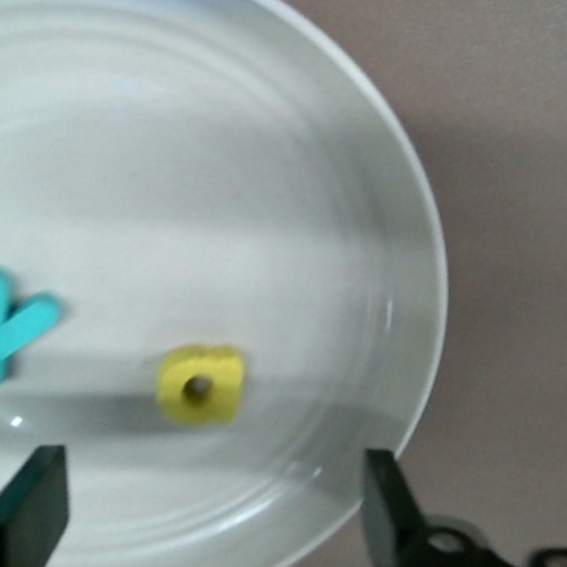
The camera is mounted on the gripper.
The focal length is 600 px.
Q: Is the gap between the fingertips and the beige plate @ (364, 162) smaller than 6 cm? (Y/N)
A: N
